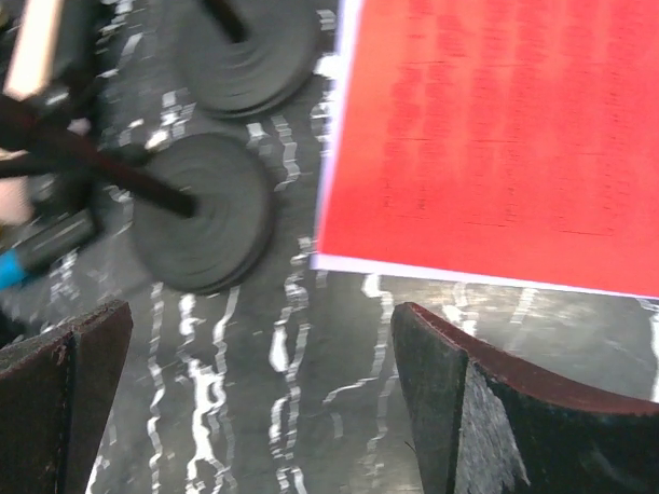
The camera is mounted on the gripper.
Which has the lower depth value, point (137, 397) or point (533, 321)? Answer in JSON. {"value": "point (533, 321)"}
What's the range from the camera to point (206, 203)? Use cm. Answer in JSON. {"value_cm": 30.2}
How far into the scene is point (320, 394), counting from the camera? Use cm. Answer in JSON. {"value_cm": 27.8}
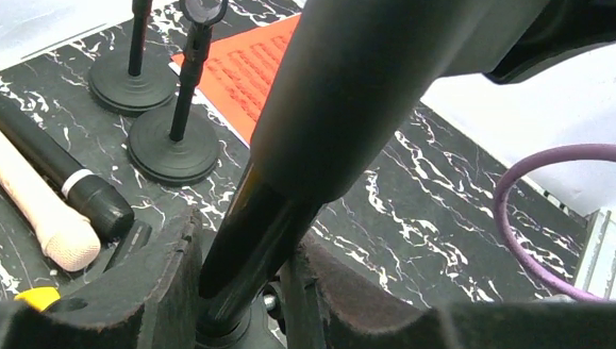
Which has the lower depth value, point (285, 107) or point (98, 127)? Answer in JSON. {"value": "point (285, 107)"}
What's the range from the camera to point (447, 2)? Use cm. Answer in JSON. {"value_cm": 6.6}
How far into the scene is point (293, 112), counting from the camera? Use cm. Answer in JSON. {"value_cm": 7.9}
